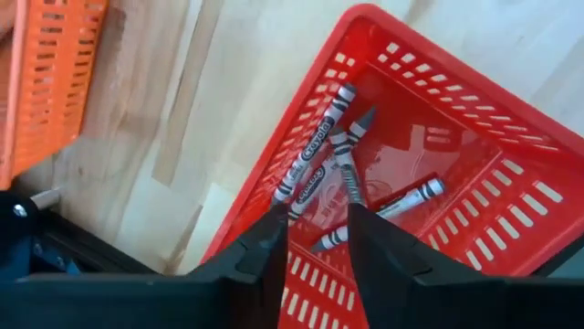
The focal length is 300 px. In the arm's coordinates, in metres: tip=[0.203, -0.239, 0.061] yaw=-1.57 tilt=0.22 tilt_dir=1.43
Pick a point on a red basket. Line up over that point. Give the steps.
Red basket: at (511, 197)
Going straight down, the gripper lands at: (336, 166)
Gap right in the image ≈ 0.082 m
Gap up in the image ≈ -0.004 m
Image right, in the arm's axes = (cos(yaw), sin(yaw)) = (cos(-1.57), sin(-1.57)) = (0.001, -1.000)
Image up, in the arm's axes = (-sin(yaw), cos(yaw)) = (1.000, 0.001)
Move = gap right × image right + gap up × image up = 0.082 × (0.001, -1.000) + (-0.004) × (1.000, 0.001) = (-0.004, -0.082) m
Target = tip + move = (0.203, -0.239) + (-0.004, -0.082) = (0.199, -0.321) m
Distance to move = √((-0.004)² + (-0.082)²) = 0.082 m
Lined up before the move (within 0.02 m)? 0.082 ≥ 0.02, so no
